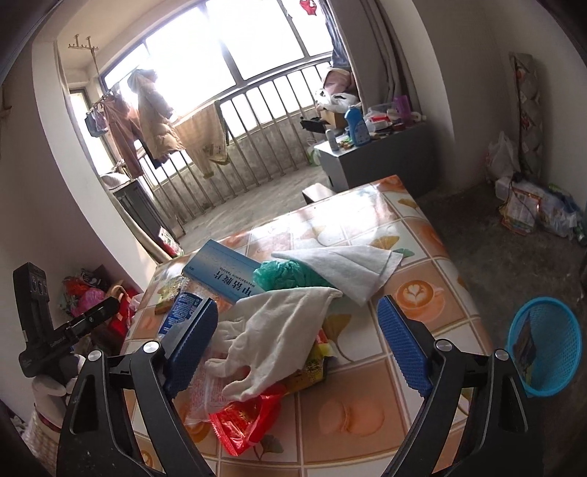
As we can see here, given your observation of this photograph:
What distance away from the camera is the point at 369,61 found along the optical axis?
0.94 metres

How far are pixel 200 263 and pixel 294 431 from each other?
25.0 cm

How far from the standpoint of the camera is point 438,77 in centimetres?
72.3

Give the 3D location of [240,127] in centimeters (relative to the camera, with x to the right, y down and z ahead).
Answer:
(-62.4, -116.1, 201.8)

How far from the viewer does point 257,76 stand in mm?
1840

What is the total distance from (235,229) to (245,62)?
70.91 inches

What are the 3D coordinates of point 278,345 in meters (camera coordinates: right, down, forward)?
(-0.023, 0.101, 0.201)

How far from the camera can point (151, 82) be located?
1205 mm

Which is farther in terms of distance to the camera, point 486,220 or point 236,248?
point 486,220

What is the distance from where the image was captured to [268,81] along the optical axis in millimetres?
1764

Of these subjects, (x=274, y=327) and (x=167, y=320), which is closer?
(x=274, y=327)

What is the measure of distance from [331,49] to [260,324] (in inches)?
104.76

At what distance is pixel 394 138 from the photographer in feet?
3.05

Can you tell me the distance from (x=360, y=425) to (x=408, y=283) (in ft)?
0.56

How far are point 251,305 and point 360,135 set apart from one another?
91.9cm

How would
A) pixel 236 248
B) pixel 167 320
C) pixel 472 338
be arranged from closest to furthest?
1. pixel 472 338
2. pixel 167 320
3. pixel 236 248

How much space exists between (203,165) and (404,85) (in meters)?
1.97

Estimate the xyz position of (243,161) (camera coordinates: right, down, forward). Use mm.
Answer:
(-621, -848, 2231)

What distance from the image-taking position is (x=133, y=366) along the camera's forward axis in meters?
0.05

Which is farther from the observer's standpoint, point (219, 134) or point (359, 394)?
point (219, 134)

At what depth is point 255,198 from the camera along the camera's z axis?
2.12 metres

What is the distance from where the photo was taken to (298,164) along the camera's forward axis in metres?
2.33

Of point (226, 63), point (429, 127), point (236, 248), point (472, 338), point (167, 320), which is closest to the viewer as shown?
point (472, 338)
